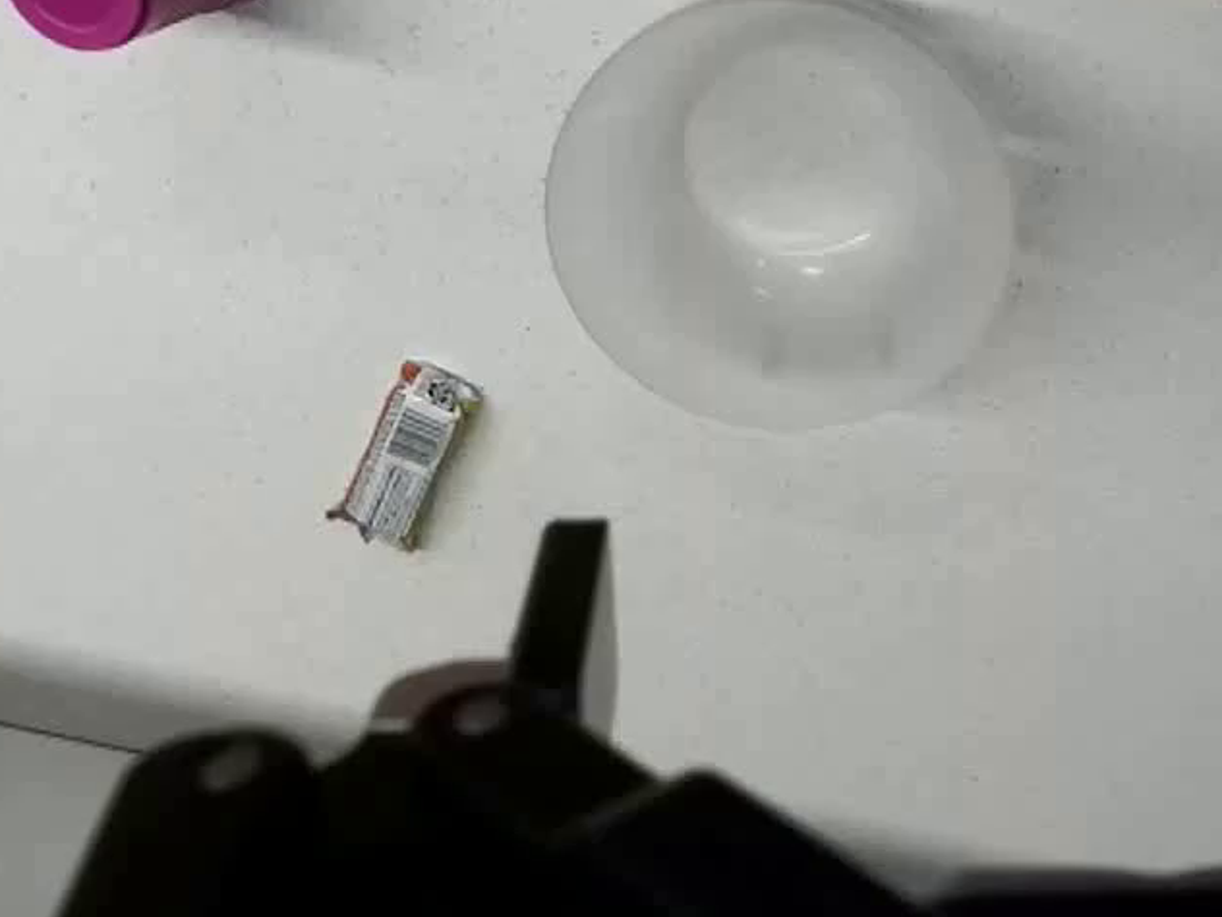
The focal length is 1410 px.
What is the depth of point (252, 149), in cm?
69.9
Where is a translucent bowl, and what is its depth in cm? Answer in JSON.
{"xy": [780, 200], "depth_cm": 68.2}
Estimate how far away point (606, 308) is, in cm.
63.4
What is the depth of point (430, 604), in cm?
84.9
